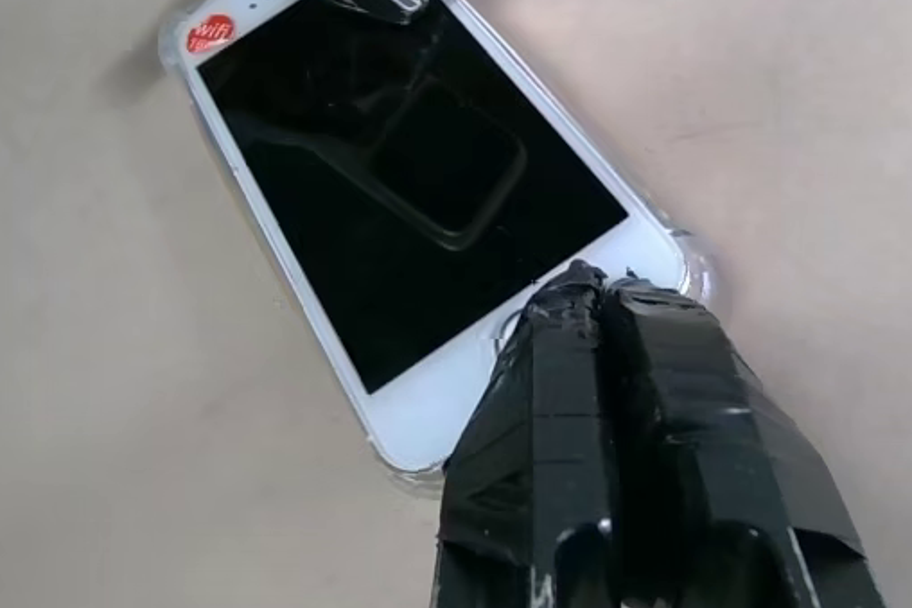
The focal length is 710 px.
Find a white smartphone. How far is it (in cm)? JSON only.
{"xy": [403, 269], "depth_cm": 12.2}
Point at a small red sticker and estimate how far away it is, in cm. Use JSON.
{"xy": [212, 33], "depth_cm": 15.7}
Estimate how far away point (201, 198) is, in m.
0.15
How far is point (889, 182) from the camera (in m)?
0.11
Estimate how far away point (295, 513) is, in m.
0.12
